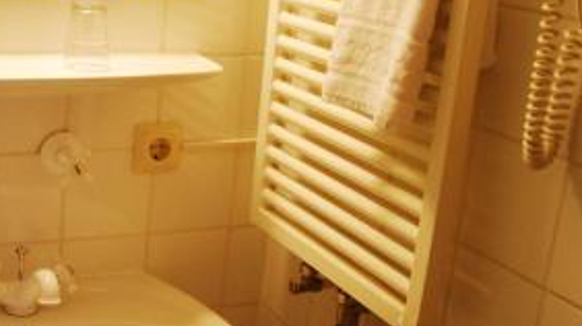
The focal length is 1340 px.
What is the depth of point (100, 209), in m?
2.12
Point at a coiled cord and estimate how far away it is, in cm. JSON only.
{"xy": [562, 46], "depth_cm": 156.7}
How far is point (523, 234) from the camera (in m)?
1.67
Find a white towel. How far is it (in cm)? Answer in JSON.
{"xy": [389, 17], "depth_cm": 169.4}
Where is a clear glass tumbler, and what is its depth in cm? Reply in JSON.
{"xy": [87, 36], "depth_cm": 199.4}
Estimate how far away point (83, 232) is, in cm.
211.2
